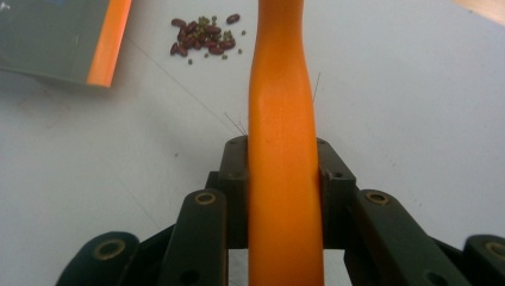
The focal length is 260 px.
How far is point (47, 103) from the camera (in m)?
0.23
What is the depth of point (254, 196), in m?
0.08
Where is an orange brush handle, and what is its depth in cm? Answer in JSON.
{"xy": [285, 206], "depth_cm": 7.7}
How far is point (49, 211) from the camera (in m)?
0.19
